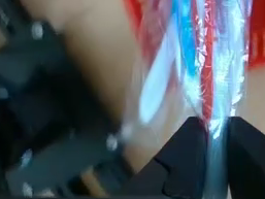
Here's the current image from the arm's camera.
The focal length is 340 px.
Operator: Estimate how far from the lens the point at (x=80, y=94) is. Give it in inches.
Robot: Maybe 11.0 in.
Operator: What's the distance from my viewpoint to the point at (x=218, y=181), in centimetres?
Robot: Close to 9.2 cm.
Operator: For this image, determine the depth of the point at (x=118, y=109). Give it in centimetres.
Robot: 29.3 cm or so.
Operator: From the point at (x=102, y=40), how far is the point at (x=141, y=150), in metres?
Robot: The distance is about 0.100 m.
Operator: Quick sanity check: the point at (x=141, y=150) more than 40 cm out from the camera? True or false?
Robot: False
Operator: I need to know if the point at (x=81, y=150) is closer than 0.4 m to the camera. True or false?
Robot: True
